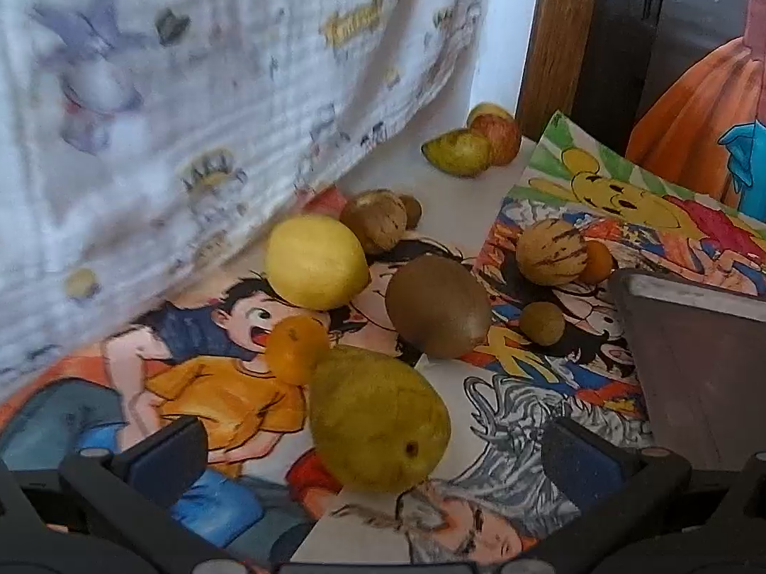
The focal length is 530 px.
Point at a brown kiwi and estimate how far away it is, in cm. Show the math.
Location: (438, 308)
Endpoints: (404, 265), (472, 349)
Span in pixels = sqrt((472 - 404)^2 + (349 - 265)^2) = 108 px
Real span ≈ 5.7 cm
Distance = focal length * real span / span in pixels = 530 * 5.7 / 108 = 28.0 cm
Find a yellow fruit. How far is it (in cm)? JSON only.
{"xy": [379, 420], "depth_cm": 18.1}
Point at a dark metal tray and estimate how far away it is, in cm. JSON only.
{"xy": [738, 379], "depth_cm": 29.6}
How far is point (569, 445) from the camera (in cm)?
11.7
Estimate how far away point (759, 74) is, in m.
0.636
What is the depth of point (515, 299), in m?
0.348
